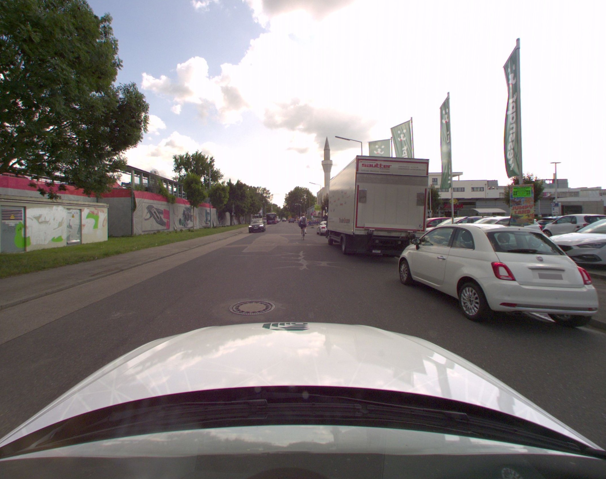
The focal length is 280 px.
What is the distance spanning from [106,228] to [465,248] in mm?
22389

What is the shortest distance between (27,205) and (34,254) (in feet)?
12.4

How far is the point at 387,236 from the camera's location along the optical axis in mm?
11334

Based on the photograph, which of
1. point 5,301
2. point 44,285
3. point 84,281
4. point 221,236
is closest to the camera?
point 5,301

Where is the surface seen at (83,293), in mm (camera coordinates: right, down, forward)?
(-5024, 1218, 6046)

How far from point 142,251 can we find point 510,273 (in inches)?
580

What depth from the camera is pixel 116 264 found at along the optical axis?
1006 centimetres

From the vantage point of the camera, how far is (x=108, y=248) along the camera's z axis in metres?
14.0

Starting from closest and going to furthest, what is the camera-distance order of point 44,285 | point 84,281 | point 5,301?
point 5,301, point 44,285, point 84,281

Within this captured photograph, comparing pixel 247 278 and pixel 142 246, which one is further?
pixel 142 246

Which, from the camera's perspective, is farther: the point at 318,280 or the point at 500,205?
the point at 500,205

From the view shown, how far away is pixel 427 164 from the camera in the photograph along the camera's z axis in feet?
32.5

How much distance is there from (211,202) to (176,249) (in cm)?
2986

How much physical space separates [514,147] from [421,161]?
2810mm

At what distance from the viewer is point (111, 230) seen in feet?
73.8

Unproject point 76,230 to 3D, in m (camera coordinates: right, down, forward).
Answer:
(-14.31, -0.56, 16.35)

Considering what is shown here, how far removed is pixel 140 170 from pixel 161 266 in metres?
20.1

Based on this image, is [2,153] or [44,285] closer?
[44,285]

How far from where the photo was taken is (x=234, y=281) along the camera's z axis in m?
6.84

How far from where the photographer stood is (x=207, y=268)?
842cm

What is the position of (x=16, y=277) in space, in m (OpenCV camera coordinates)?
(-8.29, 1.09, 7.48)

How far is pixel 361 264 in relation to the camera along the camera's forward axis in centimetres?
942

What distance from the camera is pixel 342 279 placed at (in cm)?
702
